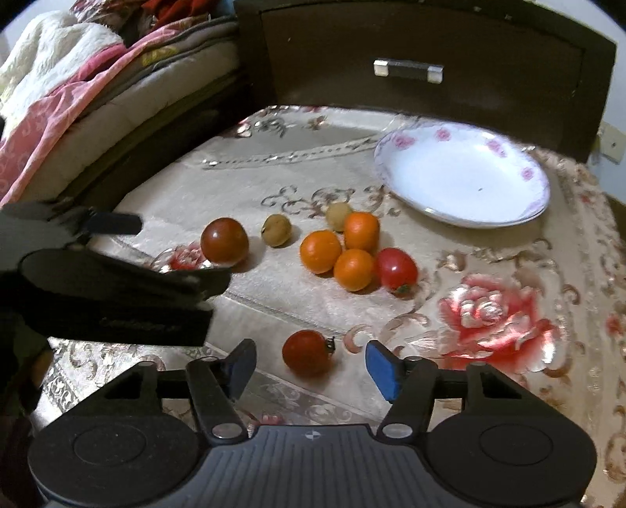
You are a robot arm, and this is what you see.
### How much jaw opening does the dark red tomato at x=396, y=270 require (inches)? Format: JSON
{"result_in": 1.3}

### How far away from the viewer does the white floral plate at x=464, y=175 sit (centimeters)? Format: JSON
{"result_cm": 26.0}

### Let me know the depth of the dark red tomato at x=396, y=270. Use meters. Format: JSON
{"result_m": 0.188}

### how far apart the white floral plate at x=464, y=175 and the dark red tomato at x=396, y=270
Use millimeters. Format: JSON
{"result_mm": 160}

